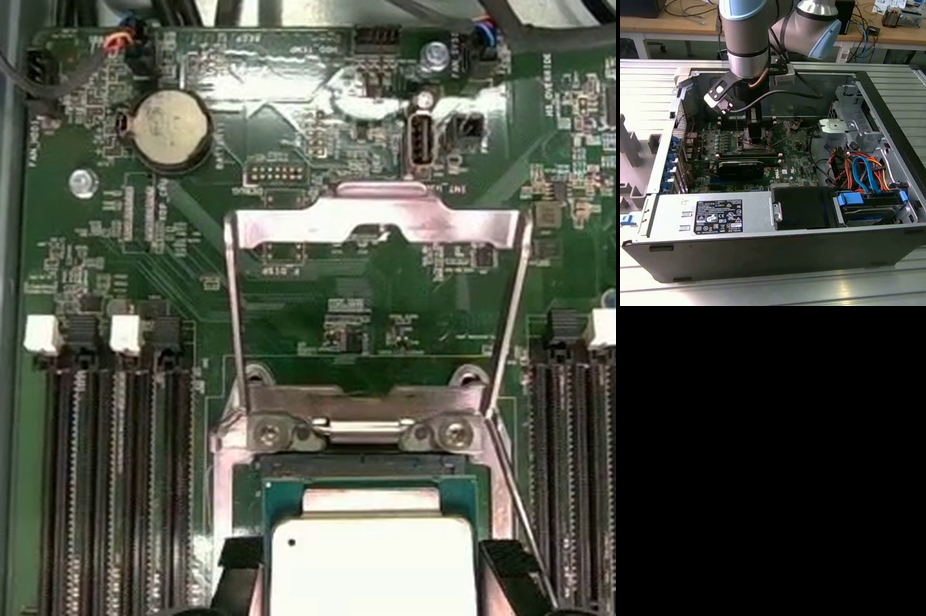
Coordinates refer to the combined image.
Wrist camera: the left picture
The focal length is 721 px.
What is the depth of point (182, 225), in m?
0.19
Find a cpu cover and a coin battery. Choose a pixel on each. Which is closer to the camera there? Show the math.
Cpu cover: pixel (377, 205), depth: about 13.9 cm
Coin battery: pixel (170, 129), depth: about 18.6 cm
Compare the depths: 13.9 < 18.6
Answer: cpu cover
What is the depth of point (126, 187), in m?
0.19
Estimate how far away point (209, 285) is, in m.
0.19
